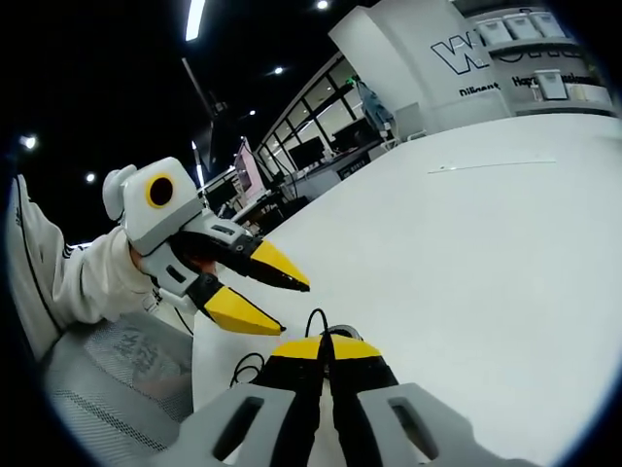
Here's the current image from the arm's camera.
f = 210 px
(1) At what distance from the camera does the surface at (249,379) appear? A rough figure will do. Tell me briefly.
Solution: Looks like 0.16 m.
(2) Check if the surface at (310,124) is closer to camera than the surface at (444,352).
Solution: no
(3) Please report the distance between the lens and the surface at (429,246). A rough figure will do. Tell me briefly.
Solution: The depth is 0.20 m.
